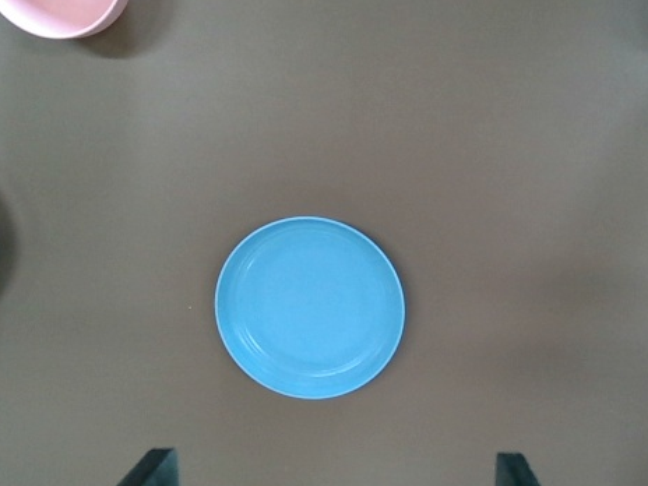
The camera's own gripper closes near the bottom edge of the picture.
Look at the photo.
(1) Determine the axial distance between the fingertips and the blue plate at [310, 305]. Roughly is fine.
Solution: 42 cm
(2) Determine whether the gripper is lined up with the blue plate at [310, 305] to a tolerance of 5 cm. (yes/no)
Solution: no
